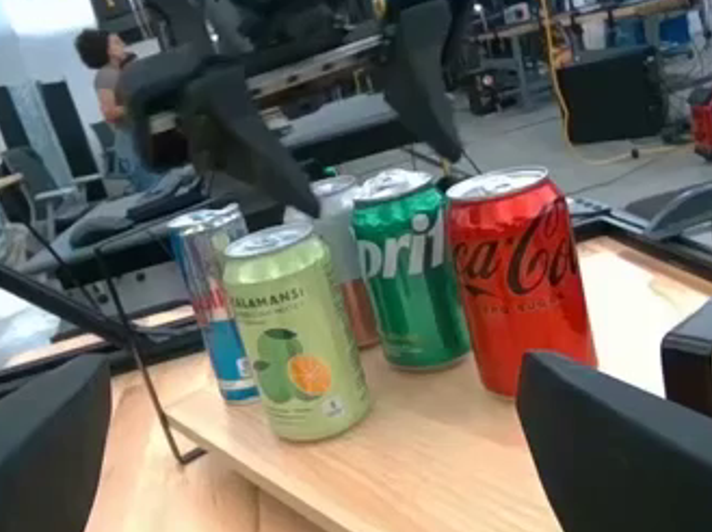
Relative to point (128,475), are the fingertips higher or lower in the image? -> higher
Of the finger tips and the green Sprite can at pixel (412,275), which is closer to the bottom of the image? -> the finger tips
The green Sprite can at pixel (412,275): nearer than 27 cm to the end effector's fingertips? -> no
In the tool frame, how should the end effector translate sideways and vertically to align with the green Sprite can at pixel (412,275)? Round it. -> right 0.09 m, down 0.11 m
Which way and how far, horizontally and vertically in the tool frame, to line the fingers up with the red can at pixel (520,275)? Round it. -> right 0.13 m, down 0.08 m
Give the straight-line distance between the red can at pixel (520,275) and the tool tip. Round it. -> ~0.29 m
